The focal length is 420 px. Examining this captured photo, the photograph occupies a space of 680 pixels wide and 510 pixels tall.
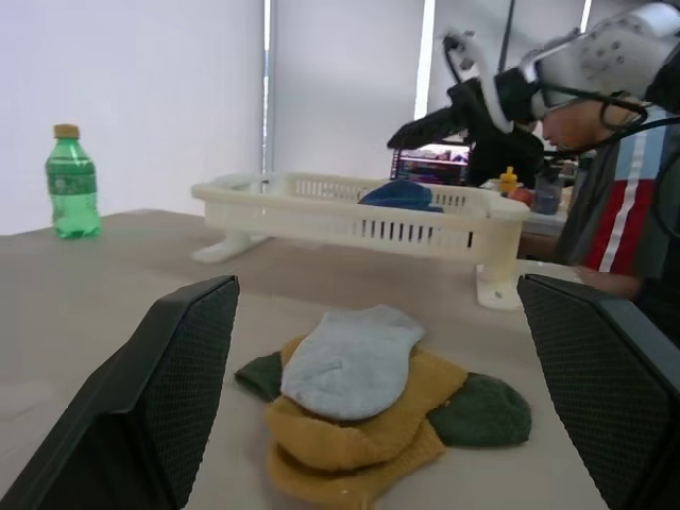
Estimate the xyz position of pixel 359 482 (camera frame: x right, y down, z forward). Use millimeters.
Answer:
(8, 110, 201)

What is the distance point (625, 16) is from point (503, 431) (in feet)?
1.16

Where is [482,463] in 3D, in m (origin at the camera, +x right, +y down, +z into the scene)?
(0.076, 0.113, 0.225)

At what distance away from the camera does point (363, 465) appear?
209 millimetres

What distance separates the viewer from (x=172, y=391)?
0.215ft

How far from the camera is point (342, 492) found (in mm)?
195

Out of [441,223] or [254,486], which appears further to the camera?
[441,223]

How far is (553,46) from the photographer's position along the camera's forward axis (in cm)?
37.1

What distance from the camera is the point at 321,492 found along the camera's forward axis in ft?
0.64

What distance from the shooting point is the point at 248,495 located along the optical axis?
0.20 metres

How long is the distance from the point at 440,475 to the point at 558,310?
168 mm

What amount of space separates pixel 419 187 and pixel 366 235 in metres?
0.12

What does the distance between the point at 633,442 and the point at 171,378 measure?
0.07 meters

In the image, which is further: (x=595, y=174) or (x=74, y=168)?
(x=595, y=174)

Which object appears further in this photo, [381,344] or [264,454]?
[381,344]

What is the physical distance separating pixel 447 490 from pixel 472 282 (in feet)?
1.10

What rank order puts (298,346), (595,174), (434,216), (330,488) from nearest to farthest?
1. (330,488)
2. (298,346)
3. (434,216)
4. (595,174)

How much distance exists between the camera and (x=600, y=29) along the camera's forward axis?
1.165ft

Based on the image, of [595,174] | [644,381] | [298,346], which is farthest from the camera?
[595,174]

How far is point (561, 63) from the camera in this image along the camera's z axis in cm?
36.6

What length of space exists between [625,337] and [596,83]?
1.252 ft

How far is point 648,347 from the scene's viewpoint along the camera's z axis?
0.06m

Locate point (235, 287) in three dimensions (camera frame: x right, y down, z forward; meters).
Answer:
(-0.026, 0.008, 0.102)
